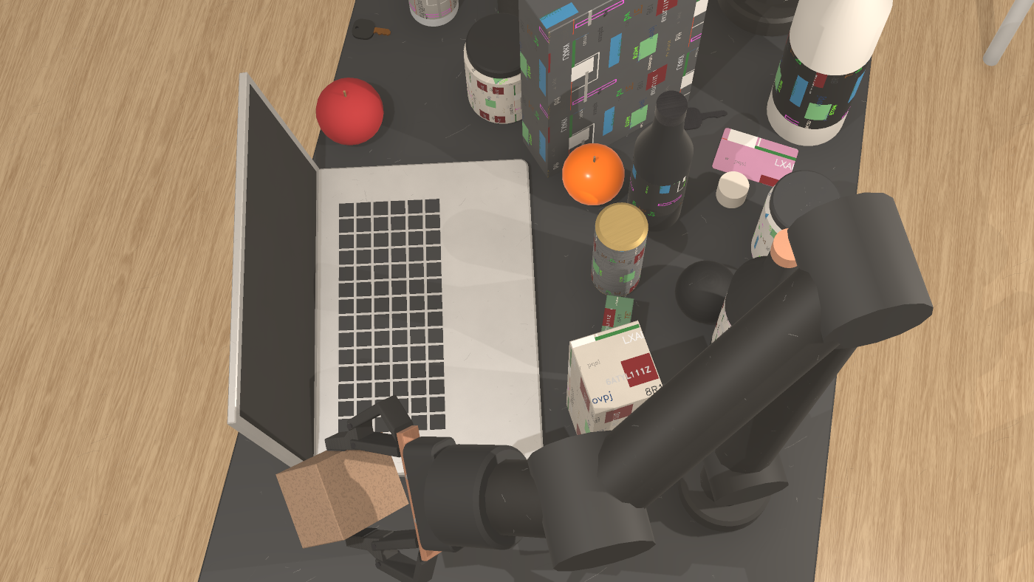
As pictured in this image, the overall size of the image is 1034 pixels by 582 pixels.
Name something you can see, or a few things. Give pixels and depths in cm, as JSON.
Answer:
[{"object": "bottle", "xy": [662, 163], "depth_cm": 136.5}, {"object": "box", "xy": [340, 494], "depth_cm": 103.3}]

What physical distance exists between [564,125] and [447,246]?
0.185m

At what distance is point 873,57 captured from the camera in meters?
2.474

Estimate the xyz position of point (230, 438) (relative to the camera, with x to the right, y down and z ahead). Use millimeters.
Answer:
(-468, 241, 2237)

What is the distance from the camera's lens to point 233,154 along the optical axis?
7.963 ft

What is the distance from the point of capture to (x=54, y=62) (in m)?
2.503

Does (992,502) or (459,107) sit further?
(992,502)

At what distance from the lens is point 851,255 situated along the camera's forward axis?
83.7 centimetres

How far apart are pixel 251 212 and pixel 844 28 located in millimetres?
596

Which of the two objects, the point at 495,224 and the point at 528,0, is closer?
the point at 528,0

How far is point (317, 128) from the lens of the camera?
244.3 cm

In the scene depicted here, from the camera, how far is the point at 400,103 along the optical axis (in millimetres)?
1571

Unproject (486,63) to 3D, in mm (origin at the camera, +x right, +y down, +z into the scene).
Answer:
(-33, -242, 1457)

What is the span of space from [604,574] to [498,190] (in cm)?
43.4

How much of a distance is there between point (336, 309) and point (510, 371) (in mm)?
200

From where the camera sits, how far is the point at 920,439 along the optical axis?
7.264ft

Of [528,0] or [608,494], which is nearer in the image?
[608,494]

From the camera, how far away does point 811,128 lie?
4.927ft
